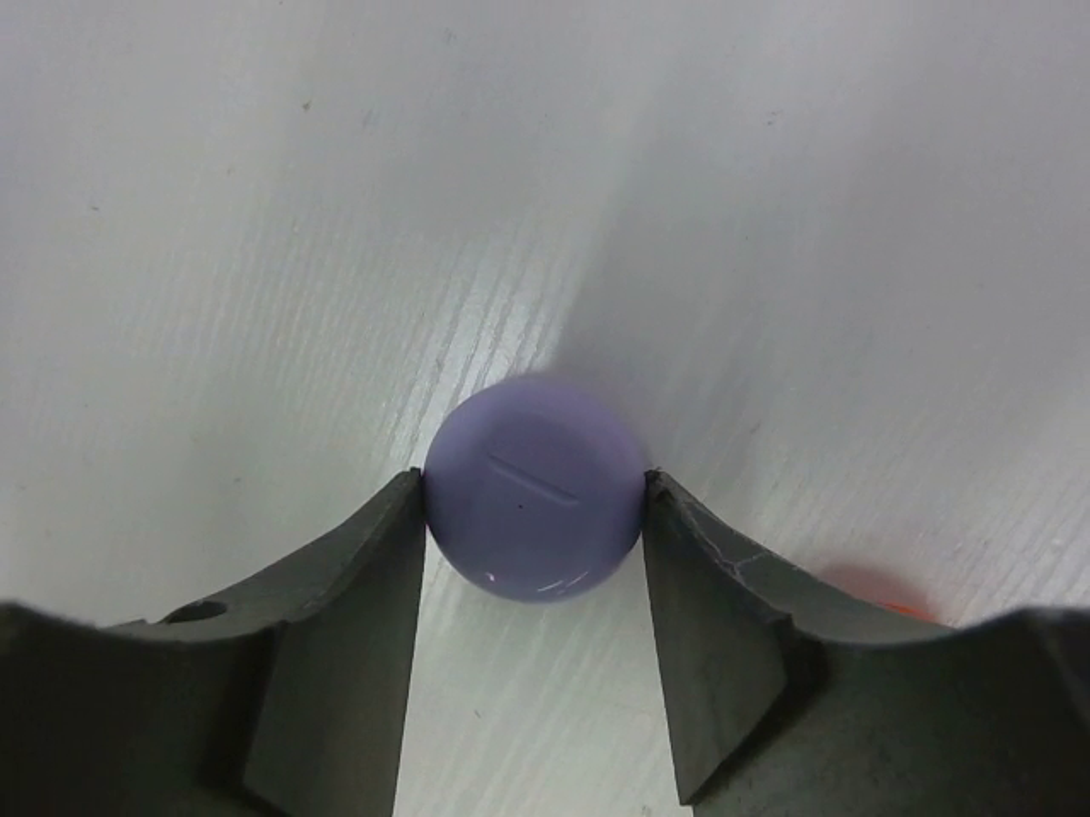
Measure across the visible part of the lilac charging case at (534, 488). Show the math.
Actual span ≈ 4.7 cm
Endpoints: (534, 377), (534, 599)
Apparent span = 599 - 377 = 222 px
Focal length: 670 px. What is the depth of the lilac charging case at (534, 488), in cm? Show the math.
Depth = focal length × actual span / apparent span = 670 × 4.7 / 222 = 14.2 cm
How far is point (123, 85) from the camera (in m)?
0.157
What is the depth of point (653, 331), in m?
0.146
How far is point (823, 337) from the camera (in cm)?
14.0
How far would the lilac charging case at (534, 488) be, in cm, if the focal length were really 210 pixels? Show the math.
Depth = focal length × actual span / apparent span = 210 × 4.7 / 222 = 4.4 cm
